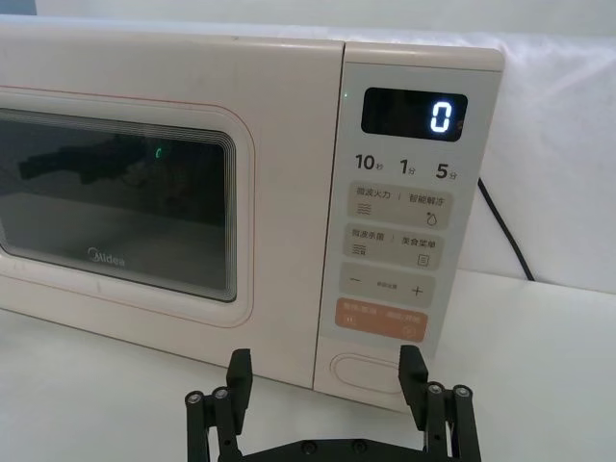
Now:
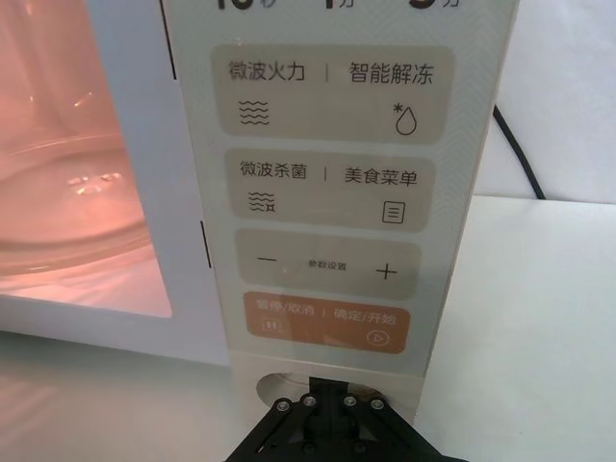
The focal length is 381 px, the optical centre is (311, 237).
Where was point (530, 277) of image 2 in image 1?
[515, 333]
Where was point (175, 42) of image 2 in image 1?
[335, 177]
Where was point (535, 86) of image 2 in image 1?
[523, 195]
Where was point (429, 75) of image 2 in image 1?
[443, 202]
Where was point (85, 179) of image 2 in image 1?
hidden
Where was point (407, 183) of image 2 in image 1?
[430, 246]
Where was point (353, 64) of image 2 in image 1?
[411, 195]
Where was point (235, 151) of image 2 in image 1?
[351, 224]
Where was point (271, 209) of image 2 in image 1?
[363, 253]
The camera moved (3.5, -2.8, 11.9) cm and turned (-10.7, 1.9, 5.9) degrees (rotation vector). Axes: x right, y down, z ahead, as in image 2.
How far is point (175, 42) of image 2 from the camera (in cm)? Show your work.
In image 1: (335, 177)
Lens distortion: small
Corrected for the turn = (335, 177) rotated by (10.7, -1.9, -5.9) degrees = (313, 100)
Shift in x = 313 - 175 = 138 px
Pixels from centre = 313 - 311 = 2 px
Depth = (focal length * move right - pixels from centre * move ahead) / shift = (381 * 3.5 - 2 * 11.9) / 138 = (1333.5 - 23.8) / 138 = 1309.7 / 138 = 9.5 cm
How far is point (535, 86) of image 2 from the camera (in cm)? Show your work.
In image 1: (523, 195)
Lens distortion: small
Corrected for the turn = (523, 195) rotated by (10.7, -1.9, -5.9) degrees = (506, 100)
Shift in x = 506 - 535 = -29 px
Pixels from centre = 506 - 311 = 195 px
Depth = (focal length * move right - pixels from centre * move ahead) / shift = (381 * 3.5 - 195 * 11.9) / (-29) = (1333.5 - 2320.5) / (-29) = -987 / (-29) = 34.0 cm
